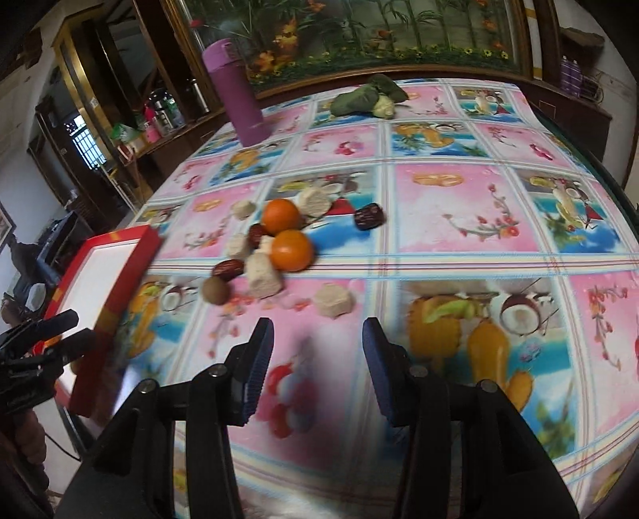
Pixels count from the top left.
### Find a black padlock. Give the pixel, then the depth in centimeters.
No black padlock in view.

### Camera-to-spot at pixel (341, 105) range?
37.6 centimeters.

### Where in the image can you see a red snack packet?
Red snack packet not visible.

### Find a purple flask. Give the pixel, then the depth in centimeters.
(236, 96), 34.4 centimeters

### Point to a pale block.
(334, 300)

